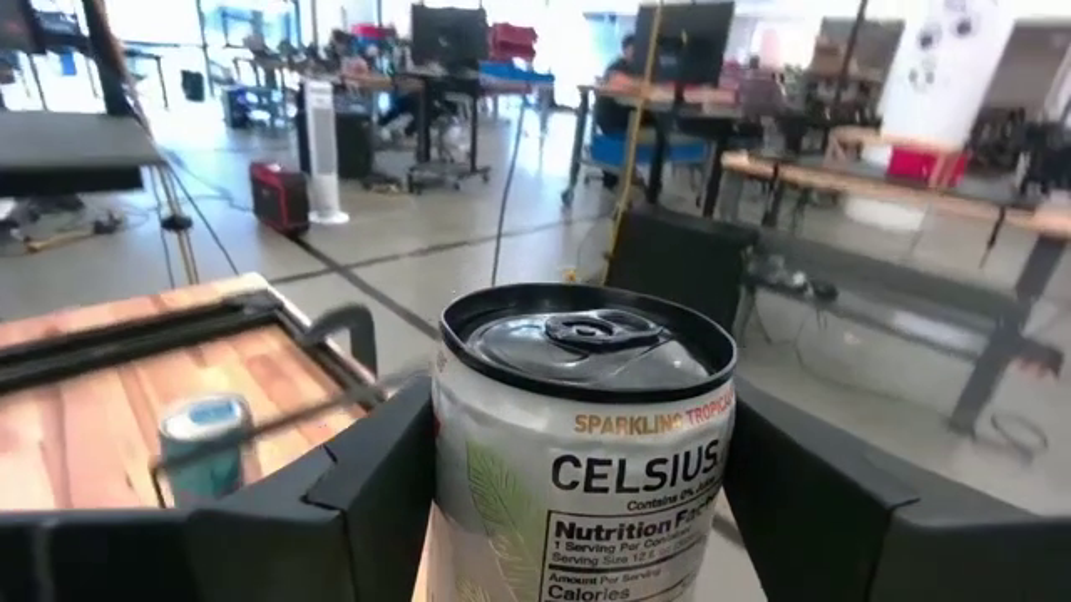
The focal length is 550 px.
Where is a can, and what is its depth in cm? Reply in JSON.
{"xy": [586, 400], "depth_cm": 7.6}
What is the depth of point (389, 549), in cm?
7.4
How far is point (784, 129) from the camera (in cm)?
245.1
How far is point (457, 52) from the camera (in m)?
4.300
